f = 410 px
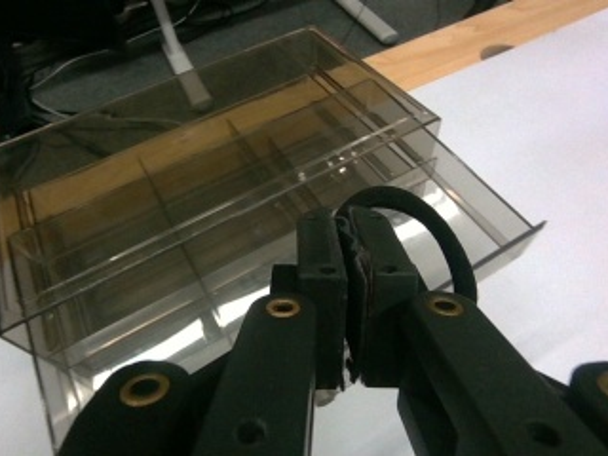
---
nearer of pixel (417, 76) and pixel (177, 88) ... Pixel (177, 88)
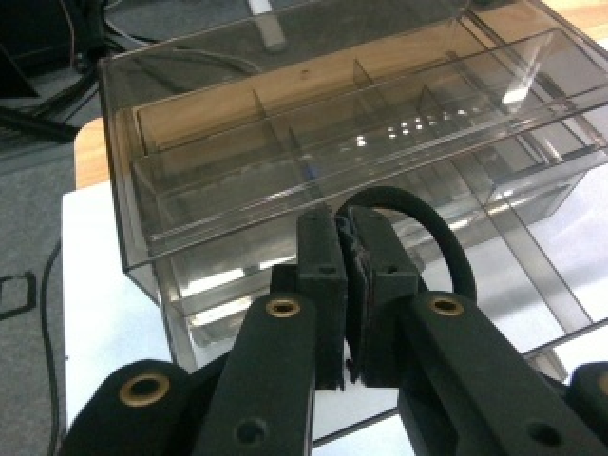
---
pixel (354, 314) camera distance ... 3.4 inches
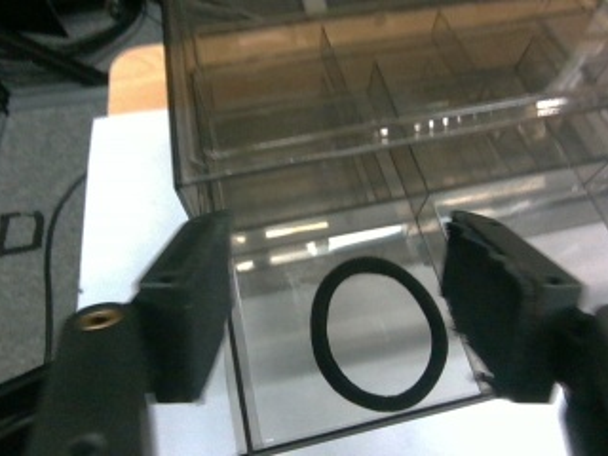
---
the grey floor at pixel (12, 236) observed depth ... 36.4 inches
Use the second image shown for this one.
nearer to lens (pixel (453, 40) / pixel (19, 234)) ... Pixel (453, 40)
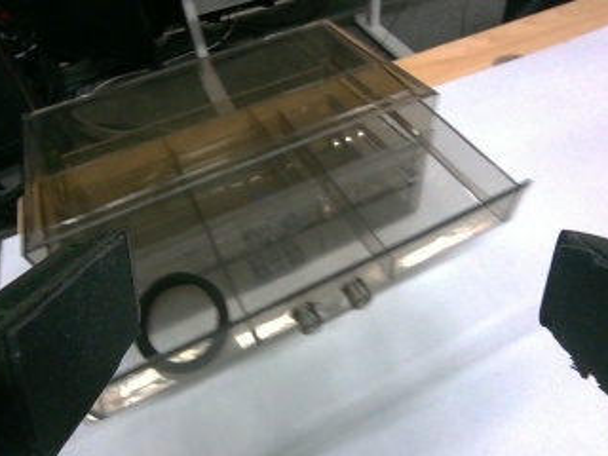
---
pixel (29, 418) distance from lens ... 2.3 inches
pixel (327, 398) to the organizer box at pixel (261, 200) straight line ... 4.7 inches
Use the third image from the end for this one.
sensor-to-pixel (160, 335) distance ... 9.6 inches
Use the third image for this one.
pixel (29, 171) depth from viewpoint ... 39.8 inches
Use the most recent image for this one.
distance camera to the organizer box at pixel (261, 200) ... 9.3 inches
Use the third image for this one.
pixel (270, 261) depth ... 8.5 inches
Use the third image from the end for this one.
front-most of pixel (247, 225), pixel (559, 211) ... Pixel (247, 225)
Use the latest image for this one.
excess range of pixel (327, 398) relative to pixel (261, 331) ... 2.0 inches
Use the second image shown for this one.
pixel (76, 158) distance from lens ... 13.5 inches
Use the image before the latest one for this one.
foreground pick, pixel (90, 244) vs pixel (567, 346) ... Pixel (567, 346)
